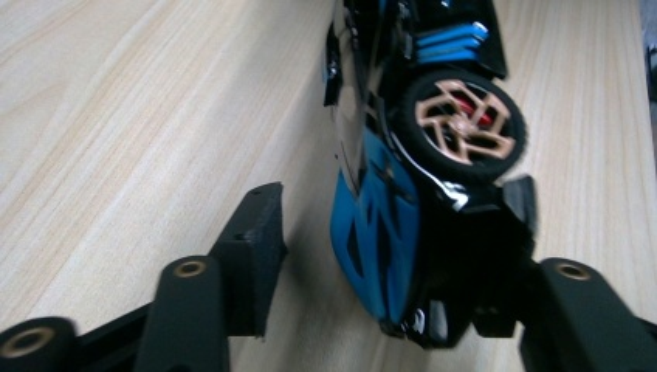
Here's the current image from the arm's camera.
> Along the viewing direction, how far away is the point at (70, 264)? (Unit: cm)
In this image, the depth of the point at (70, 264) is roughly 10.6 cm.
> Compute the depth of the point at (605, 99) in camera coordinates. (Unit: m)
Measured from the camera, the point at (605, 99) is 0.146 m away.
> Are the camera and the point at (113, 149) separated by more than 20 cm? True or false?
false
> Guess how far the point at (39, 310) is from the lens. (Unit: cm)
Relative to the camera, the point at (39, 310) sits at a depth of 10.0 cm.
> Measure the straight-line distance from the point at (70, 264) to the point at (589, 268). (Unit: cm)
The straight-line distance between the point at (70, 264) and the point at (589, 268) is 14.0 cm.
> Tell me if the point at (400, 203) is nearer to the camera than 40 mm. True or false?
false
